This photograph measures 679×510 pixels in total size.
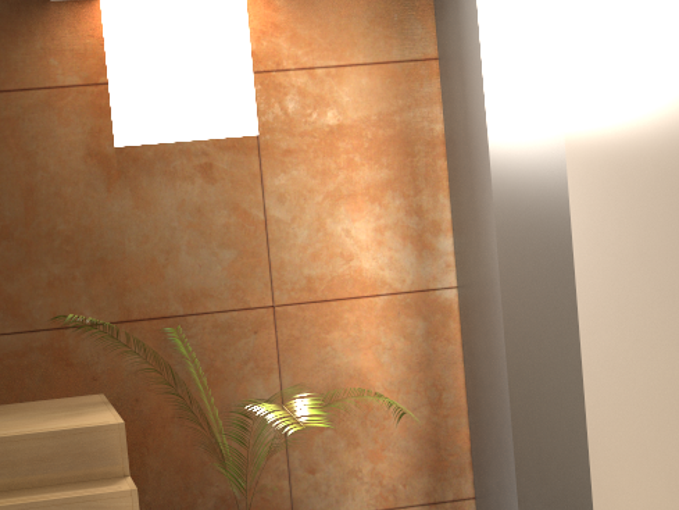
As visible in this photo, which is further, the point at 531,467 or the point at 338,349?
the point at 338,349

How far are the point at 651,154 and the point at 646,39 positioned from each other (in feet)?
0.95

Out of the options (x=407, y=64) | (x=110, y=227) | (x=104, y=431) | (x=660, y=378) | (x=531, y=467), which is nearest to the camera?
(x=660, y=378)

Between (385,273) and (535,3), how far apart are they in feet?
4.81

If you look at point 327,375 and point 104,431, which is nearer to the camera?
point 104,431

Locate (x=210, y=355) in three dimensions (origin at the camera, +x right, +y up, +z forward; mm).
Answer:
(-536, -415, 5084)

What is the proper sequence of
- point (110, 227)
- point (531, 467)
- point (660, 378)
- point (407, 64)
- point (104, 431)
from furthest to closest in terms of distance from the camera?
point (407, 64), point (110, 227), point (531, 467), point (104, 431), point (660, 378)

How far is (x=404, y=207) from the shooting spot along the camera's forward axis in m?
5.31

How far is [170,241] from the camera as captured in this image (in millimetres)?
5046

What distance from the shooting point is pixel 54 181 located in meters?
4.93

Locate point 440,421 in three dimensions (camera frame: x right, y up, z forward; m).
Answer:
(0.43, -0.72, 5.34)

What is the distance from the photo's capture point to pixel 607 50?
11.4 ft

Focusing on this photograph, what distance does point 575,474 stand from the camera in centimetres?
422

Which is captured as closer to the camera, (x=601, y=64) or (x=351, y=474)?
(x=601, y=64)

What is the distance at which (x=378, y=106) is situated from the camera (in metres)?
5.29

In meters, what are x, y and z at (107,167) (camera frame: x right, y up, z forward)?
(-0.94, 0.36, 4.98)

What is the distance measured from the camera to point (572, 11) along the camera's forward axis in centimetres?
364

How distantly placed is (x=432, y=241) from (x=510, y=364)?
96 cm

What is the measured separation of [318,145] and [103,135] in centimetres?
90

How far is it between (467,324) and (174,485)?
1.41 m

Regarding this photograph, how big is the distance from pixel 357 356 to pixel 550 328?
1.17m

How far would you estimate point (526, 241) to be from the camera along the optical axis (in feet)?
14.3

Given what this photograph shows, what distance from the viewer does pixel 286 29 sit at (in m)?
5.19
